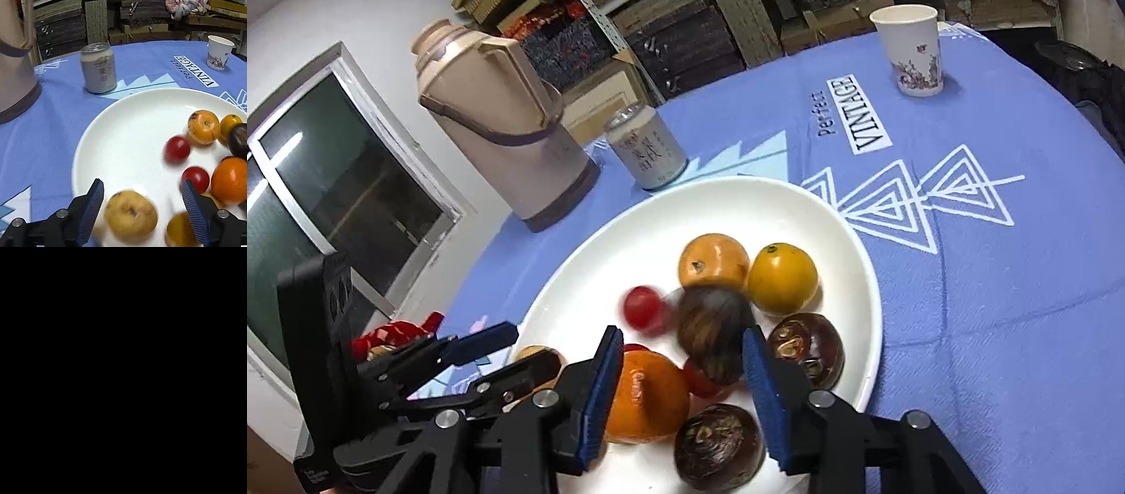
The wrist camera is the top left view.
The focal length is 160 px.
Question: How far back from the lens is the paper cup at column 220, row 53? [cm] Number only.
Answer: 33.5

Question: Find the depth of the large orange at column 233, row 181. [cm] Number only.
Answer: 11.1

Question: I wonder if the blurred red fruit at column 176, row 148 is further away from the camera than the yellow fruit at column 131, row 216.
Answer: yes

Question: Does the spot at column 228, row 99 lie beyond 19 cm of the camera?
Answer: yes

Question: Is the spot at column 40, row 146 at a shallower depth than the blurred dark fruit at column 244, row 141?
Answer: no

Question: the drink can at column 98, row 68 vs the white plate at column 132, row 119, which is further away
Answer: drink can

